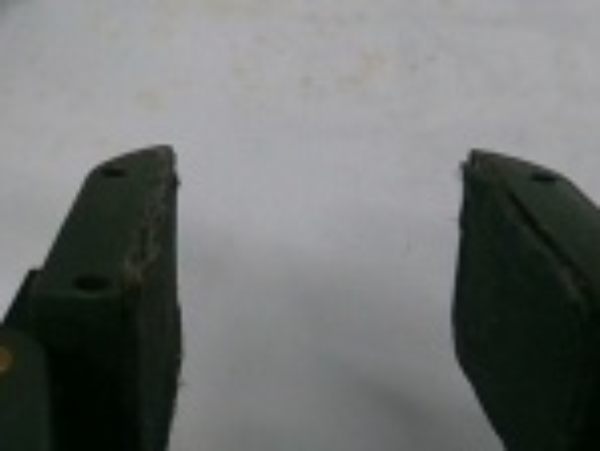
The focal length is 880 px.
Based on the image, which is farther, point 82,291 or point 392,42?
point 392,42

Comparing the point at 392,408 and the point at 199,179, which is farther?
the point at 199,179

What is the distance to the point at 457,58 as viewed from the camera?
157 millimetres

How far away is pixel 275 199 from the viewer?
0.141m

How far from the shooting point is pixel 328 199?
14.1 centimetres

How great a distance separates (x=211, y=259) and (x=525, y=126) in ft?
0.190

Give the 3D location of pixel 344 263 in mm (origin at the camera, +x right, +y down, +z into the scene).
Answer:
(7, 6, 135)

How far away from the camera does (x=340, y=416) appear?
122mm

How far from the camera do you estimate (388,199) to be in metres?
0.141

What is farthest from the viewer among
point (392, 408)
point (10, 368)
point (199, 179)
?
point (199, 179)

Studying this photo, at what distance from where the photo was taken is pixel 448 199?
0.141 meters

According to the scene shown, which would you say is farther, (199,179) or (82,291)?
(199,179)

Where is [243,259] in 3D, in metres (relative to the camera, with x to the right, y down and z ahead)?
(-0.009, 0.005, 0.135)

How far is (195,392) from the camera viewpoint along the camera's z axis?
0.124 metres

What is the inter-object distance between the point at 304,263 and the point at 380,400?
2.4 centimetres

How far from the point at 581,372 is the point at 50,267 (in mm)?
45

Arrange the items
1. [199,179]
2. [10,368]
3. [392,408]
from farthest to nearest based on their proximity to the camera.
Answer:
[199,179] > [392,408] > [10,368]

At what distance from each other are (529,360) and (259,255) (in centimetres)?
6.0

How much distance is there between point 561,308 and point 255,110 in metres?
0.086

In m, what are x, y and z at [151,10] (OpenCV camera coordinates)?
(-0.029, -0.041, 0.164)

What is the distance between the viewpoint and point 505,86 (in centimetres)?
15.4

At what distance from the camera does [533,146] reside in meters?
0.147
